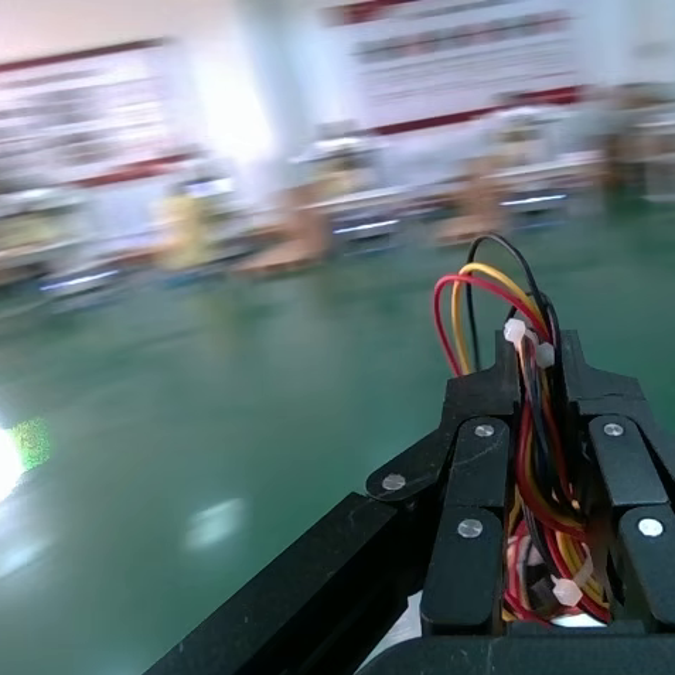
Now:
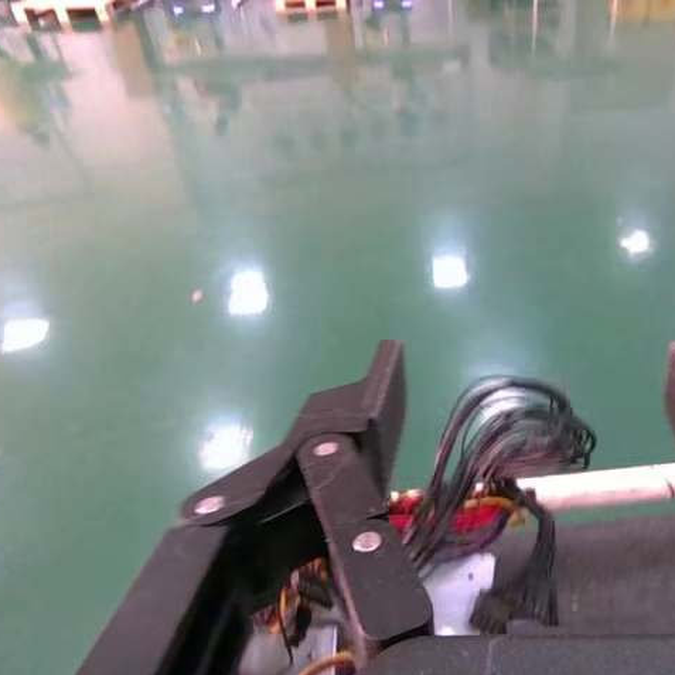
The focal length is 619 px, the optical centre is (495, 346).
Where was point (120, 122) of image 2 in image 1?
[312, 348]
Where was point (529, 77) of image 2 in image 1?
[669, 272]
